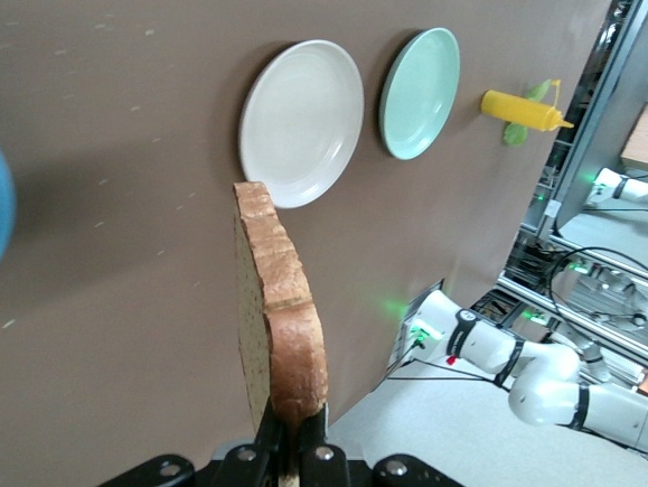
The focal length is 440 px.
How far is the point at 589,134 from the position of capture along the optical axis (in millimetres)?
1964

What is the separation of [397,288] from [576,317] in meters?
0.954

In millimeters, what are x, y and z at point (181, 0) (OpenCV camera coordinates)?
(-123, -211, 378)

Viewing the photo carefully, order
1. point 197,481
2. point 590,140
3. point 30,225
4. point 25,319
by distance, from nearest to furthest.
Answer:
point 197,481 → point 30,225 → point 25,319 → point 590,140

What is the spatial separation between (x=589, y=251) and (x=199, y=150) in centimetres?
232.8

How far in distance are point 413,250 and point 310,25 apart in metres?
0.591

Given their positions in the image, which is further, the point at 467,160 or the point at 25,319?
the point at 467,160

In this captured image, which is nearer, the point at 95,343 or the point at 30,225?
the point at 30,225

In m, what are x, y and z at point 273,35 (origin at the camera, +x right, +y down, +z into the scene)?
(-0.053, -0.219, 0.461)

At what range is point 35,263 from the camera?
37.7 cm

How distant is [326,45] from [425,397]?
0.940m

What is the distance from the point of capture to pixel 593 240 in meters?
2.346

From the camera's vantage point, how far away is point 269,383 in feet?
0.445

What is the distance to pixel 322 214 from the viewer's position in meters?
0.661

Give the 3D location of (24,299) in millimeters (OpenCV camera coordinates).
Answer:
(-268, 50, 382)

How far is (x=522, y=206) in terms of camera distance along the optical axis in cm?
153.8

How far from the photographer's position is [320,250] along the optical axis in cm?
69.9

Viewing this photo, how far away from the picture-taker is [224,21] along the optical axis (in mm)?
415

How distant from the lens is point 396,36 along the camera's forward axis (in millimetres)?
613

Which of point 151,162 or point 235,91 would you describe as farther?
point 235,91

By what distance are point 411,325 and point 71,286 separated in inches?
35.02

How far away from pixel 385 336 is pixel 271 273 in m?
0.961

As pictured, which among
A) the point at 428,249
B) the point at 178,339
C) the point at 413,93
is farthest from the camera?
the point at 428,249
